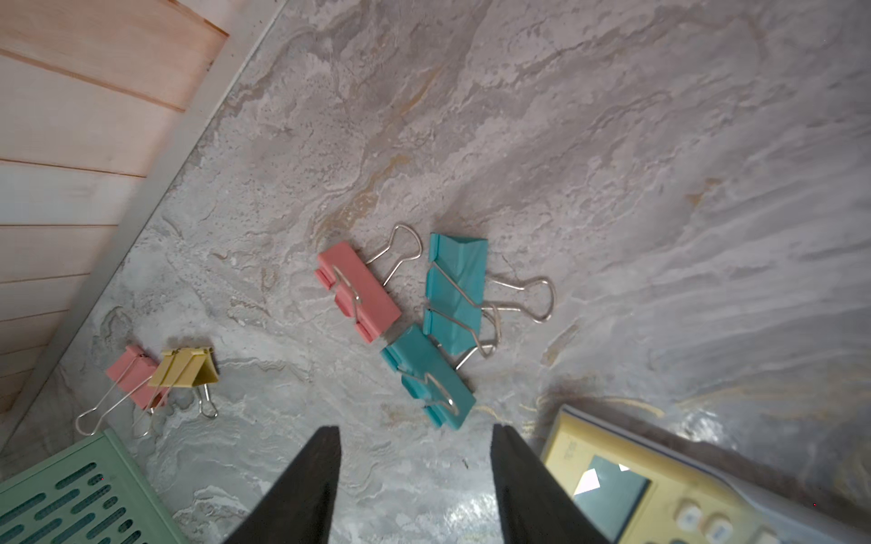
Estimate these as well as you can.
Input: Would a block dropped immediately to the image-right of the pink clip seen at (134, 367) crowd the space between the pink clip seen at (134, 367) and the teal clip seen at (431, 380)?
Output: Yes
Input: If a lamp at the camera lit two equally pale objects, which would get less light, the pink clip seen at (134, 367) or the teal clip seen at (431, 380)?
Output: The pink clip
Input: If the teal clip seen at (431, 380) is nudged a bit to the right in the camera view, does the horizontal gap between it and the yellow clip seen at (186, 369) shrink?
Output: No
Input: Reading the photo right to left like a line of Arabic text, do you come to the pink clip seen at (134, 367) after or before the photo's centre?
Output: After
